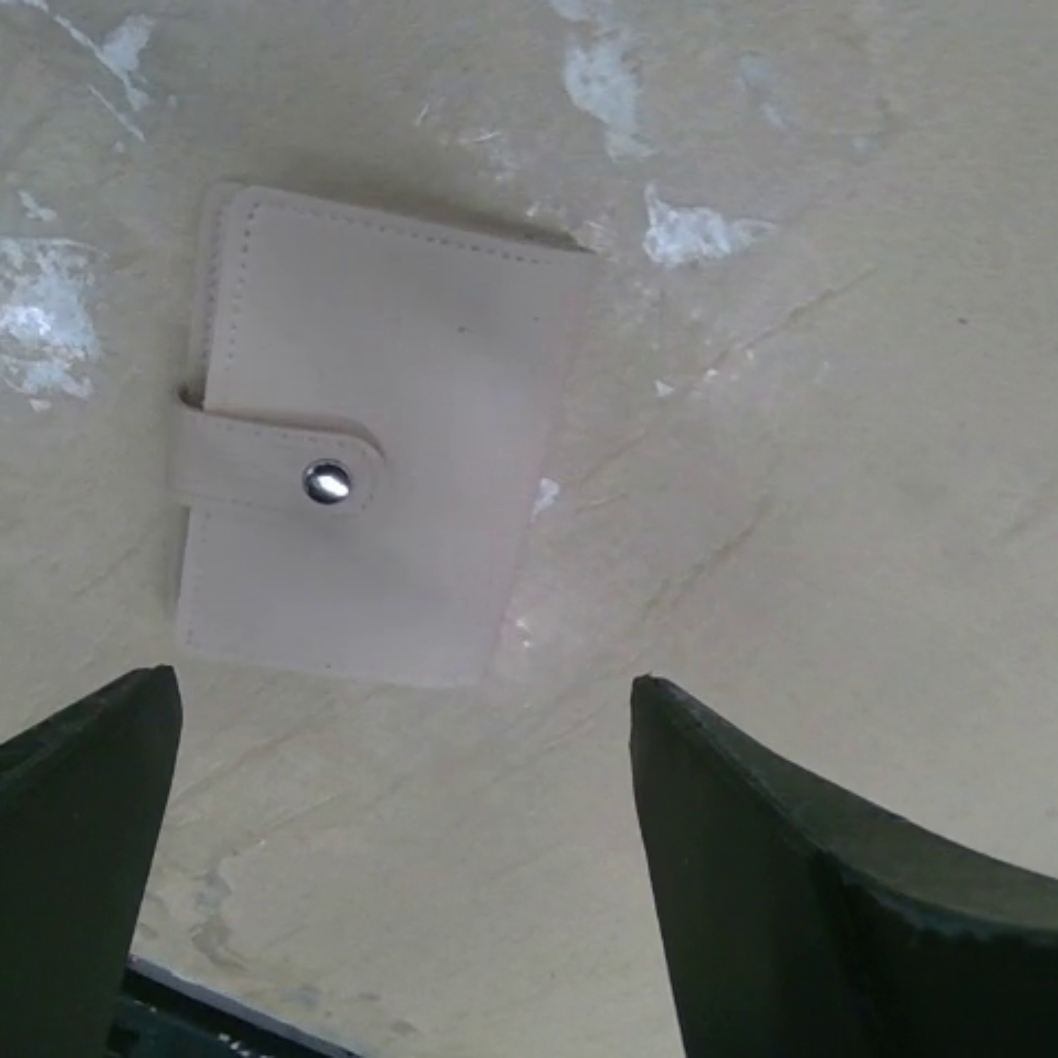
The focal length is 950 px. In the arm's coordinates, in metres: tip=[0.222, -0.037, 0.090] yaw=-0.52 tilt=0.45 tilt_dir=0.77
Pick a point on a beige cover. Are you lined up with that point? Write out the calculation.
Beige cover: at (386, 325)
Spot straight below the gripper: (374, 535)
Gap right in the image ≈ 0.003 m
Gap up in the image ≈ 0.045 m
Image right, in the arm's axes = (cos(yaw), sin(yaw)) = (cos(-0.52), sin(-0.52)) = (0.868, -0.497)
Image up, in the arm's axes = (-sin(yaw), cos(yaw)) = (0.497, 0.868)
Move = gap right × image right + gap up × image up = 0.003 × (0.868, -0.497) + 0.045 × (0.497, 0.868) = (0.025, 0.038) m
Goal = tip + move = (0.222, -0.037) + (0.025, 0.038) = (0.247, 0.001) m
Length of the move = √(0.025² + 0.038²) = 0.045 m
Lined up (within 0.02 m)? 0.045 ≥ 0.02, so no
